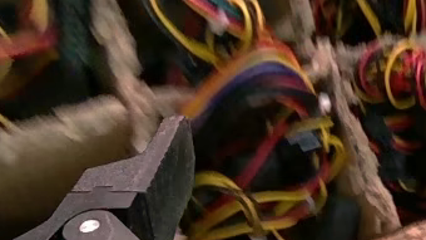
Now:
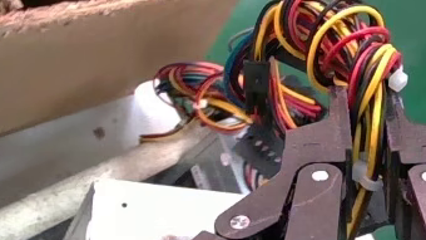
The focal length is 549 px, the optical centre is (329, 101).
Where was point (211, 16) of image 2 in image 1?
out of view
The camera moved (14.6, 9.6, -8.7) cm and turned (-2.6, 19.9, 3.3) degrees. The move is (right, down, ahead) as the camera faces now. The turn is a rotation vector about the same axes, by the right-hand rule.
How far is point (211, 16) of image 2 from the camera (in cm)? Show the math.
Same point in image 1: out of view, so can't triangulate
Estimated depth ≈ 45.2 cm
